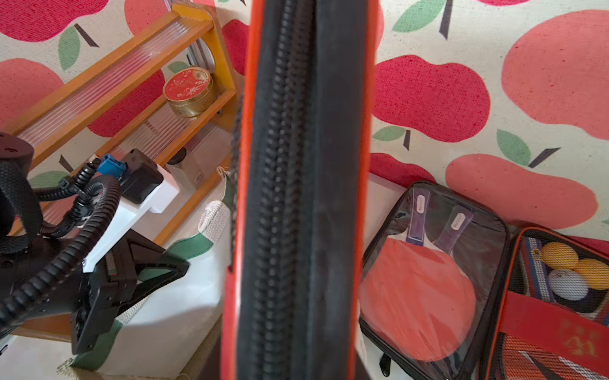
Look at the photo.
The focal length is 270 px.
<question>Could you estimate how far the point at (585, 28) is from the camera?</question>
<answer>0.29 m.</answer>
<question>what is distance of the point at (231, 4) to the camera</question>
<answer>0.47 m.</answer>
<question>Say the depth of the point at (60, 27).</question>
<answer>0.37 m.</answer>
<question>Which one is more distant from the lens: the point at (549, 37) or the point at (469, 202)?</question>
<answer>The point at (469, 202).</answer>
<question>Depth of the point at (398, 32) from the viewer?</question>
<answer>0.38 m.</answer>
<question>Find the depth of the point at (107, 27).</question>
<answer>0.43 m.</answer>
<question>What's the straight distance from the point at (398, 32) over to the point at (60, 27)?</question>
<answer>0.53 m.</answer>
